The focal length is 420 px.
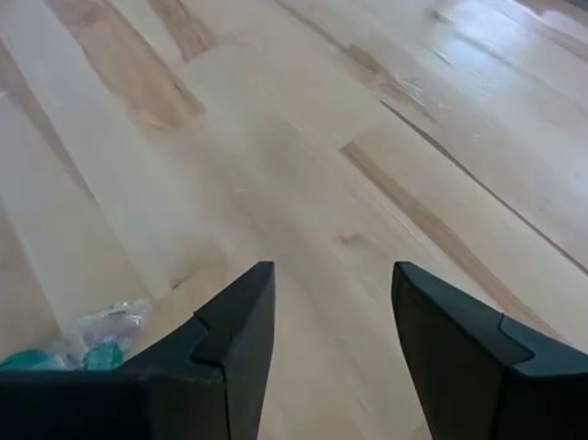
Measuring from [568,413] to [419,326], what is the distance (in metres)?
0.04

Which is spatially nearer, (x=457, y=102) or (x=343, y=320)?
(x=343, y=320)

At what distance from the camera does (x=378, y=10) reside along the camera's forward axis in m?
0.30

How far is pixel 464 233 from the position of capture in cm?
21.3

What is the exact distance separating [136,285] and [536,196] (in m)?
0.22

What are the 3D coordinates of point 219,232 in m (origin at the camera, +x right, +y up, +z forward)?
(-0.040, -0.007, 0.229)

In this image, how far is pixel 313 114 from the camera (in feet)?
0.85

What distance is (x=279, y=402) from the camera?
186mm

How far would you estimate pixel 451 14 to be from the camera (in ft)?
0.95

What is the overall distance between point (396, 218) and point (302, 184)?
55 millimetres

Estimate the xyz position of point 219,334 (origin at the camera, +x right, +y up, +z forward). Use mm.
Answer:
(-12, -19, 69)

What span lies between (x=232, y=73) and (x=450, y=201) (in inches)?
6.57

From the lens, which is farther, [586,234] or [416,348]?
[586,234]

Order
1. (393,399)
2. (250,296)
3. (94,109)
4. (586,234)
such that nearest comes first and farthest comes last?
(250,296), (393,399), (586,234), (94,109)

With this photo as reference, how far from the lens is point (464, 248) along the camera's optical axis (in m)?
0.21

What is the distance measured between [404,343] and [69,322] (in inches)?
7.19

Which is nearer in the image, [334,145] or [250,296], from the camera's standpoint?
[250,296]

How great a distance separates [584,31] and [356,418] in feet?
0.94

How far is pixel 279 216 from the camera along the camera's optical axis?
0.754ft

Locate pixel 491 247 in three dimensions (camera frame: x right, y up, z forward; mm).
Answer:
(100, -14, 208)

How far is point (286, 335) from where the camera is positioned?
19.9cm

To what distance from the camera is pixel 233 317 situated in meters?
0.07

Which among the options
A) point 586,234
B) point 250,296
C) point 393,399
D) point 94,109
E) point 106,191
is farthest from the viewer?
point 94,109
